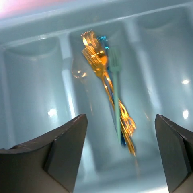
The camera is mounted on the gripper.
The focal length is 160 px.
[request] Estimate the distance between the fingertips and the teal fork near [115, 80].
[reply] It measures 6.5 in.
